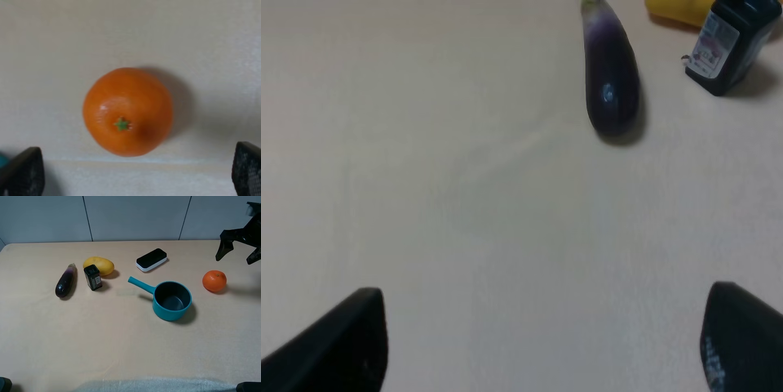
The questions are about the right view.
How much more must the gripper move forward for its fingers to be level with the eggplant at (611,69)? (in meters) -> 0.329 m.
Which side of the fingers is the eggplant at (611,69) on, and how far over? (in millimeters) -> Right by 92 mm.
